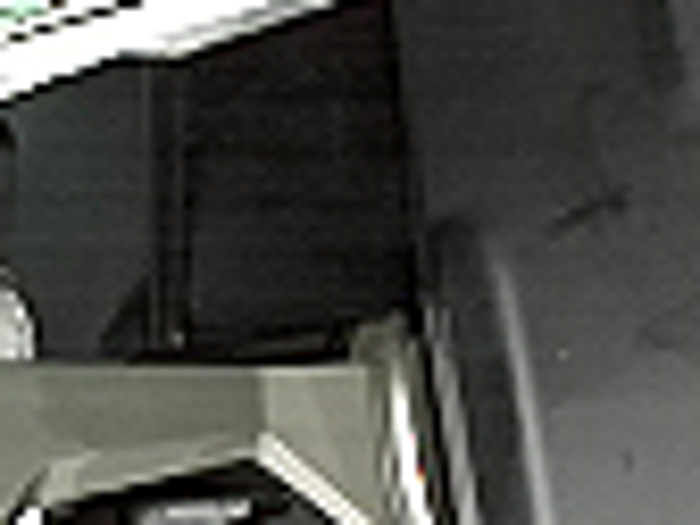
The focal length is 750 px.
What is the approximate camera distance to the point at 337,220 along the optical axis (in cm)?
47.0

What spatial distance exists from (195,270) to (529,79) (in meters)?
0.247

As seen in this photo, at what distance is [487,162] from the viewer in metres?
0.438

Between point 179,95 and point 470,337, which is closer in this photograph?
point 470,337

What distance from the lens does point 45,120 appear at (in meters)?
0.579

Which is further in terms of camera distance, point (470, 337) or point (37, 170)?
point (37, 170)

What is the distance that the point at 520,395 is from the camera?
41.0 centimetres

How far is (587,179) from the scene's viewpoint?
423 mm

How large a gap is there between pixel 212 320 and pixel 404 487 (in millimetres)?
204

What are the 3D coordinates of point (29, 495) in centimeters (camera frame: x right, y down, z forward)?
(-7.1, 5.2, 16.1)

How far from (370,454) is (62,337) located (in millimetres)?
292

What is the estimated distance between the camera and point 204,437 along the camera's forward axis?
237 mm

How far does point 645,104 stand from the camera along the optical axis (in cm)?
42.2

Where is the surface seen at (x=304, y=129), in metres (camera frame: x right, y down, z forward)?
(-0.031, -0.089, 0.498)

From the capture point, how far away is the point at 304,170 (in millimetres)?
491

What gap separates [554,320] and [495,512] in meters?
0.105

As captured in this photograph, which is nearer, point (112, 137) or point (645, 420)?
point (645, 420)

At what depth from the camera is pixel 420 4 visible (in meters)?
0.468

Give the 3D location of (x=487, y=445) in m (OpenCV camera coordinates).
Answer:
(0.071, 0.097, 0.407)

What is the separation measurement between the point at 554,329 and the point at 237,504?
7.68 inches

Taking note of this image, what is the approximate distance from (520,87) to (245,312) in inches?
8.59
